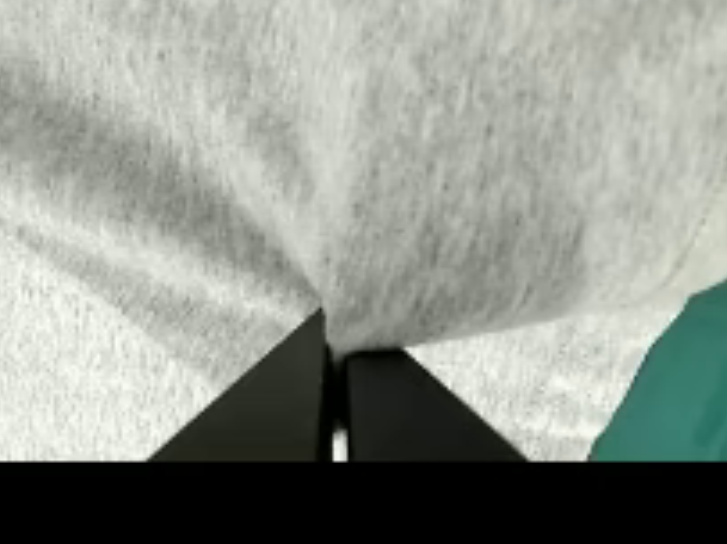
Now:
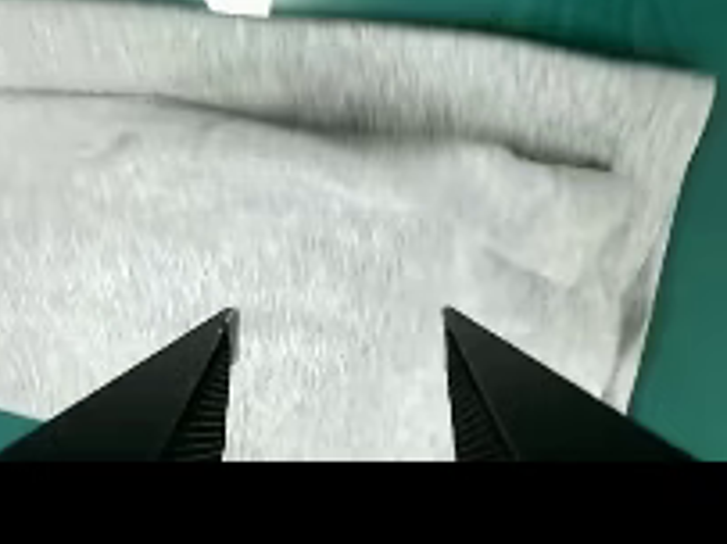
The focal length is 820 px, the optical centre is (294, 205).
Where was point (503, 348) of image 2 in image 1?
on the gripper
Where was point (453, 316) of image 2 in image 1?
on the gripper
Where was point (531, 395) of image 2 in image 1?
on the gripper
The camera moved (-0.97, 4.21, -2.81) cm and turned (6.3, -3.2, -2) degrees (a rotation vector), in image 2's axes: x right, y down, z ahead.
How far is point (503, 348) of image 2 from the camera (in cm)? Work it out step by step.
Match in image 1: it moves with the camera, so can't triangulate
Estimated depth ≈ 14.0 cm
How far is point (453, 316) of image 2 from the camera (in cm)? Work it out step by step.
Match in image 1: it moves with the camera, so can't triangulate
Estimated depth ≈ 16.0 cm
